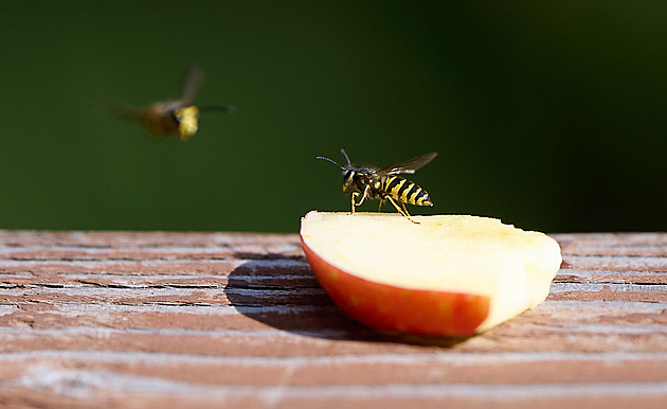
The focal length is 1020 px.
Input: Actual length of the wasp near <384, 183>, please.
A: 0.8 inches B: 1.6 inches
Output: A
Input: What's the z-distance of the wasp near <384, 183> from the camera?
A: 1.6 inches B: 7.5 inches C: 16.1 inches D: 3.5 inches
Output: B
